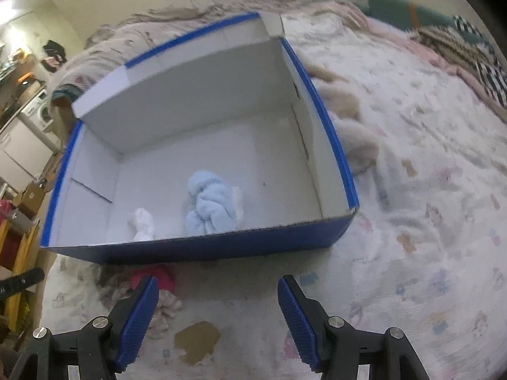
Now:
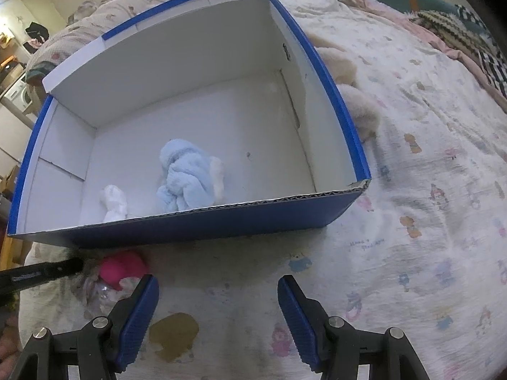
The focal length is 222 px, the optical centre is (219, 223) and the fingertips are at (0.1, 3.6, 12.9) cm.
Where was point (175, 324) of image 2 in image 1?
[198, 332]
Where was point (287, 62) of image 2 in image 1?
[297, 99]
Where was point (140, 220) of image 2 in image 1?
[169, 240]
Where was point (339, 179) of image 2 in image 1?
[338, 206]
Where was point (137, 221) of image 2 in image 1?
[166, 241]
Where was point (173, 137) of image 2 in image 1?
[198, 168]
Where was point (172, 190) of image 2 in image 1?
[200, 215]
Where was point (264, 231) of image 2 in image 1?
[278, 251]
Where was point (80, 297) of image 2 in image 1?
[108, 306]
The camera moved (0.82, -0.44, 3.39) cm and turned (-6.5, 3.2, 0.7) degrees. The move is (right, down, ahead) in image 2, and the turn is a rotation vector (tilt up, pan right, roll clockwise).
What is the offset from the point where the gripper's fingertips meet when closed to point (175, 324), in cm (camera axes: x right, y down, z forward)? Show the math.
Match in image 1: (198, 332)
Lens distortion: too large to triangulate
Depth by eye ≈ 19.3 cm
Right of the camera ≈ -4.3 cm
Down from the camera ≈ 9.7 cm
From the fingertips = (right, down, depth) − fingertips = (-4.3, 9.7, 19.3) − (0.1, 3.6, 12.9) = (-4.4, 6.1, 6.4) cm
Between the fingers? no
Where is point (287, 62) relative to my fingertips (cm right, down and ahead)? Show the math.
Match in image 1: (297, 99)
Lens distortion: too large to triangulate
Depth by eye ≈ 20.5 cm
Right of the camera ≈ 8.2 cm
Down from the camera ≈ -19.3 cm
From the fingertips = (right, down, depth) − fingertips = (8.2, -19.3, 20.5) − (0.1, 3.6, 12.9) = (8.1, -22.9, 7.6) cm
Between the fingers? no
